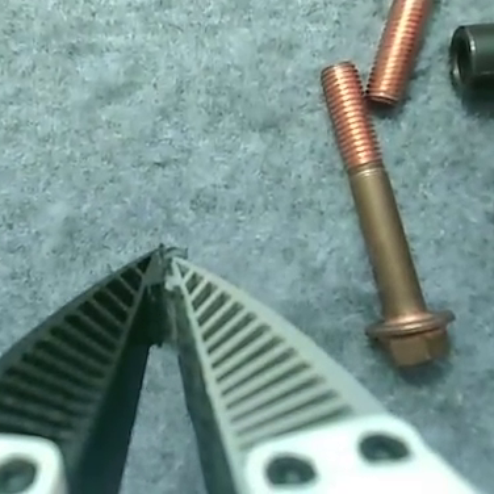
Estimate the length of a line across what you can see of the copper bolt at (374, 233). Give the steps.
Real span ≈ 6.0 cm
Endpoints: (332, 126), (424, 361)
Span in pixels = √((424 − 332)² + (361 − 126)²) = 252 px
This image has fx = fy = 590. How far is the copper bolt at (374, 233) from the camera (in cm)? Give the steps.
Distance = focal length × real span ÷ span in pixels = 590 × 6.0 ÷ 252 = 14.0 cm
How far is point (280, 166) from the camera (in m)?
0.16
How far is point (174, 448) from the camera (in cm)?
15.2
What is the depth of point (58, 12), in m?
0.17
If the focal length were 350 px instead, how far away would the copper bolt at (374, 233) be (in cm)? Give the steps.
Distance = focal length × real span ÷ span in pixels = 350 × 6.0 ÷ 252 = 8.3 cm
